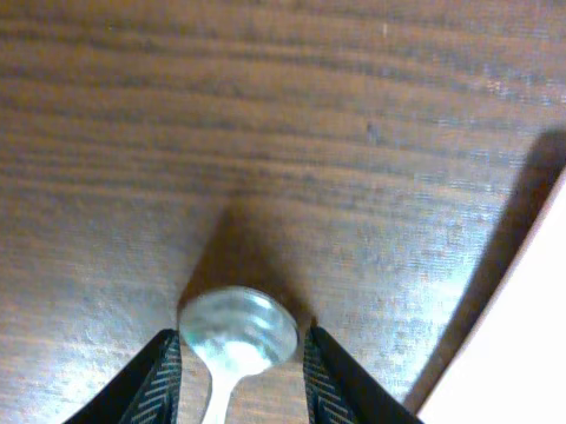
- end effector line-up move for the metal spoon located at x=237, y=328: Left 0.001 m, up 0.004 m
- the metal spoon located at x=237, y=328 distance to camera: 0.096 m
